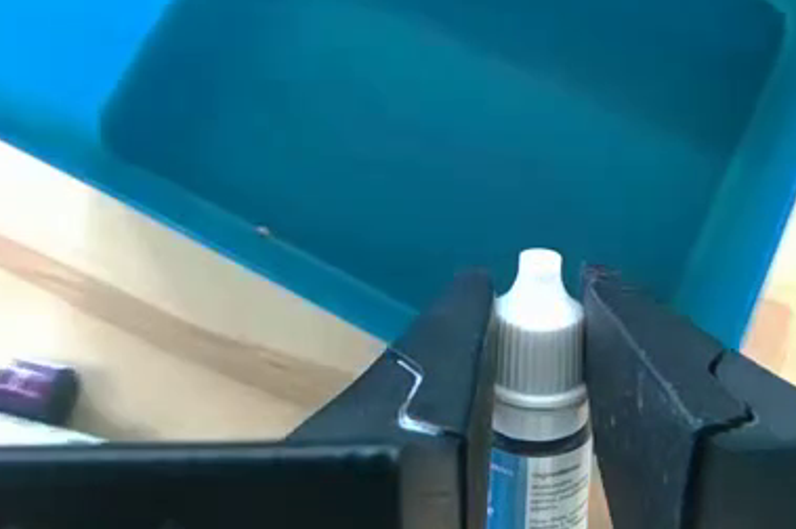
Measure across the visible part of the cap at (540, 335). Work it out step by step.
True size ≈ 2.4 cm
Edges: (540, 248), (540, 408)
Apparent size = 408 - 248 = 160 px
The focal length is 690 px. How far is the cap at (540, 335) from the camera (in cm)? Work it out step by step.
Depth = focal length · true size / apparent size = 690 · 2.4 / 160 = 10.3 cm
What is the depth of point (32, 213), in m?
0.267
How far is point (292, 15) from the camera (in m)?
0.276
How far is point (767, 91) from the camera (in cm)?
25.0
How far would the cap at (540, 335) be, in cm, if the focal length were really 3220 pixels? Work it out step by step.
Depth = focal length · true size / apparent size = 3220 · 2.4 / 160 = 48.3 cm
